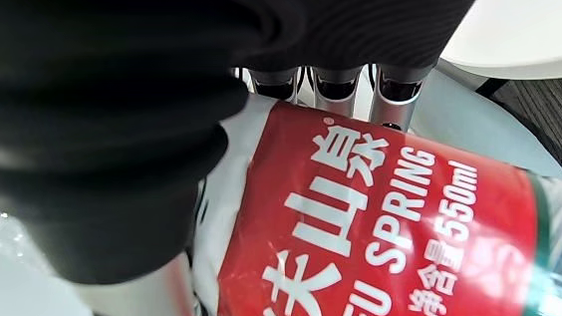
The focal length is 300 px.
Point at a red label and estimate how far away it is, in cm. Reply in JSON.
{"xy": [375, 278], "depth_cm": 7.1}
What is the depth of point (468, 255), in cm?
7.1
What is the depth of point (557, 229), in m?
0.07
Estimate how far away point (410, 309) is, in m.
0.07
